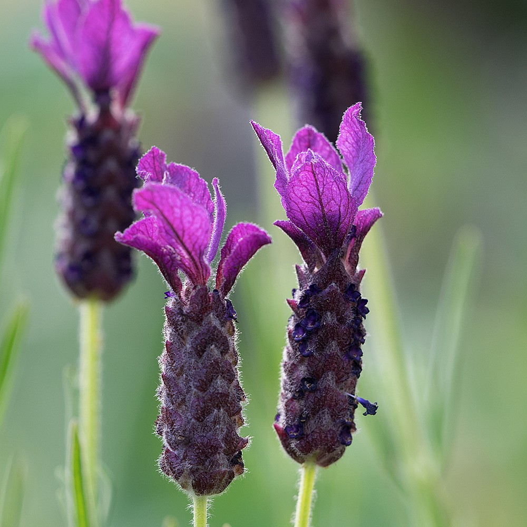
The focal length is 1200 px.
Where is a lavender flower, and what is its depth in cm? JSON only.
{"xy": [323, 284], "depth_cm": 13.3}
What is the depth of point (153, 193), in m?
0.123
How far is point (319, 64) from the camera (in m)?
0.225
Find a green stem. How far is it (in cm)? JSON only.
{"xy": [90, 393], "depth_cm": 16.4}
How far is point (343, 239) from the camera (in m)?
0.133
